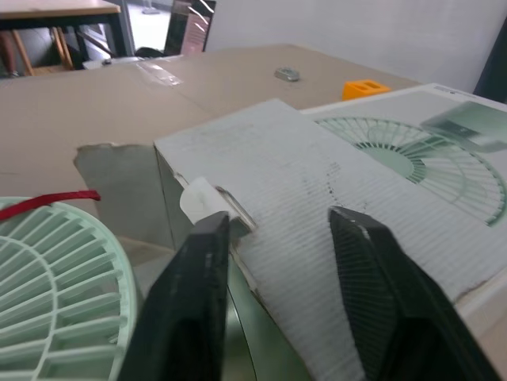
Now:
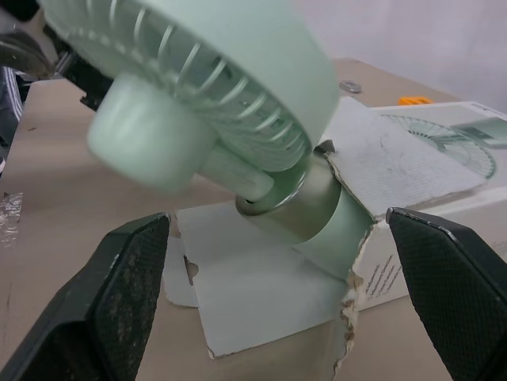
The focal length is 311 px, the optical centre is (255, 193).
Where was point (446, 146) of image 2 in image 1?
[425, 161]
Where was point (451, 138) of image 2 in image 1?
[427, 145]
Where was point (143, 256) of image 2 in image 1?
on the gripper
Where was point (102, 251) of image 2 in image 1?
on the gripper
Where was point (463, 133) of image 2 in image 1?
[439, 133]
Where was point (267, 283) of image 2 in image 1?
out of view
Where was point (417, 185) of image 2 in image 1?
hidden
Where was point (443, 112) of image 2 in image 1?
[404, 103]
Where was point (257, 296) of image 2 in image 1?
out of view
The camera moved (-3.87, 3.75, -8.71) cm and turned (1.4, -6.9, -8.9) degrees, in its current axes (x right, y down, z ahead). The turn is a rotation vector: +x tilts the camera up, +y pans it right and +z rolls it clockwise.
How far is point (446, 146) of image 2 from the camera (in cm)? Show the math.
Match in image 1: (425, 161)
Lens distortion: small
With the camera's turn undone = (425, 161) rotated by (-1.4, 6.9, 8.9) degrees = (480, 198)
Disparity in y = 198 − 146 = 52 px
Pixels from centre = 198 − 193 = 5 px
Depth = (focal length × move down − pixels from centre × move ahead) / disparity = (311 × 3.75 − 5 × (-8.71)) / 52 = (1166.25 − (-43.55)) / 52 = 1209.8 / 52 = 23.3 cm
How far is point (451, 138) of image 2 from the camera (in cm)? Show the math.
Match in image 1: (427, 145)
Lens distortion: small
With the camera's turn undone = (427, 145) rotated by (-1.4, 6.9, 8.9) degrees = (484, 181)
Disparity in y = 181 − 138 = 43 px
Pixels from centre = 181 − 193 = -12 px
Depth = (focal length × move down − pixels from centre × move ahead) / disparity = (311 × 3.75 − (-12) × (-8.71)) / 43 = (1166.25 − 104.52) / 43 = 1061.73 / 43 = 24.7 cm
